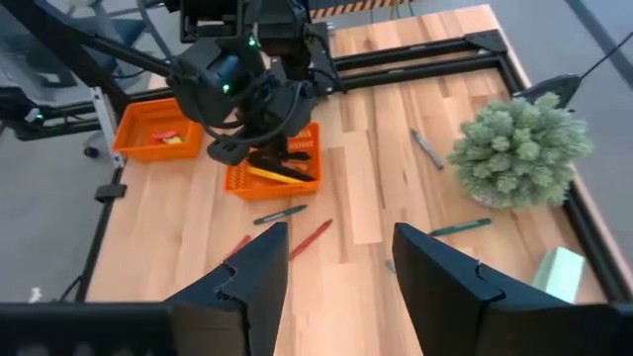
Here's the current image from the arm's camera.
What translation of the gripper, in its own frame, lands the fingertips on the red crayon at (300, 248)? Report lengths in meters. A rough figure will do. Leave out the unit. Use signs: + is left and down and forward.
+0.03, +0.21, +0.32
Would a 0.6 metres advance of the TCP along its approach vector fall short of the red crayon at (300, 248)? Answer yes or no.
No
